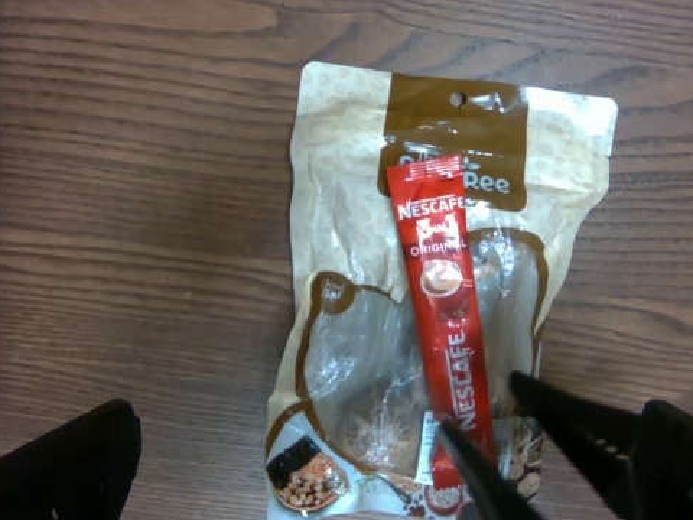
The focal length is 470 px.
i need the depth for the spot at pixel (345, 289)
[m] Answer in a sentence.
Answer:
Measured from the camera, the spot at pixel (345, 289) is 0.225 metres away.
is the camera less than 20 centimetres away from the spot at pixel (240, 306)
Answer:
no
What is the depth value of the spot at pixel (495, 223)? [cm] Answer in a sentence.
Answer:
The distance between the lens and the spot at pixel (495, 223) is 21.4 centimetres.
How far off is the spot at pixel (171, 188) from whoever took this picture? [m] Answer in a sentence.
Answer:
From where the picture was taken, the spot at pixel (171, 188) is about 0.242 metres away.
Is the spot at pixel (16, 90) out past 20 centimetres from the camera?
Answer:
yes
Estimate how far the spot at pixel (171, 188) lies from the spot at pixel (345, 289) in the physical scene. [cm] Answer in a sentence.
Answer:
The vector from the spot at pixel (345, 289) to the spot at pixel (171, 188) has a length of 10.2 centimetres.
